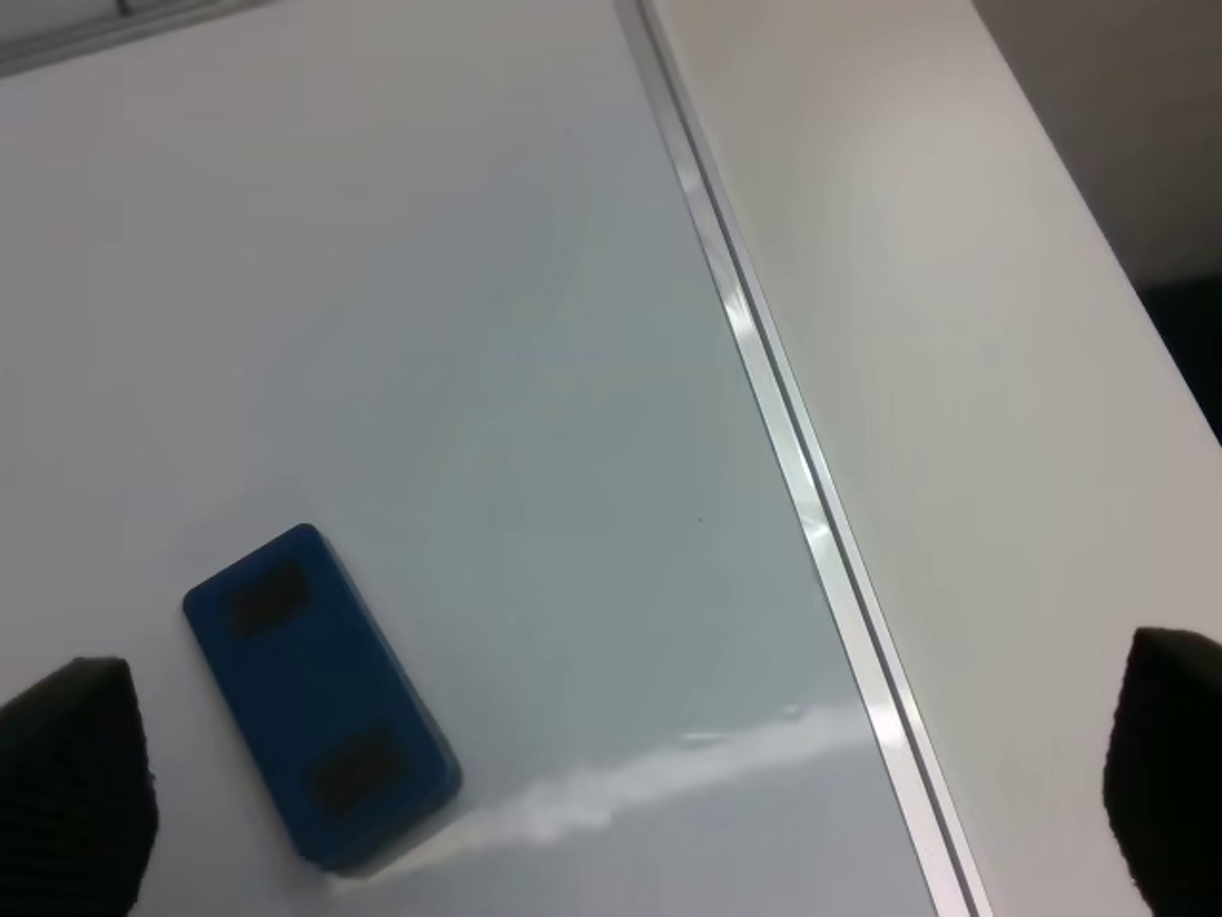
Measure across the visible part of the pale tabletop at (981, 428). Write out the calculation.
True span ≈ 13.8 cm
Opposite edges: (835, 483), (1172, 358)
Span in pixels = √((1172 − 835)² + (483 − 358)²) = 359 px
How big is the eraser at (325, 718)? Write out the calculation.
True span ≈ 11.7 cm
Opposite edges: (234, 564), (402, 847)
Span in pixels = √((402 − 234)² + (847 − 564)²) = 329 px
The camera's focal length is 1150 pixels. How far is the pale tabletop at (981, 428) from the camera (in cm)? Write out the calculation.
Distance = focal length × true span / span in pixels = 1150 × 13.8 / 359 = 44.2 cm
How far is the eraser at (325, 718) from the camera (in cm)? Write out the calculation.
Distance = focal length × true span / span in pixels = 1150 × 11.7 / 329 = 40.9 cm
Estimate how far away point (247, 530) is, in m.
0.456
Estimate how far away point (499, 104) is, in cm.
53.6
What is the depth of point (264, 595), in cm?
41.3
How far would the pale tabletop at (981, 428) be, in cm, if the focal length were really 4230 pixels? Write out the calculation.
Distance = focal length × true span / span in pixels = 4230 × 13.8 / 359 = 162.6 cm
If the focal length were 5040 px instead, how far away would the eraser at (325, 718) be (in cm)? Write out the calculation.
Distance = focal length × true span / span in pixels = 5040 × 11.7 / 329 = 179.2 cm
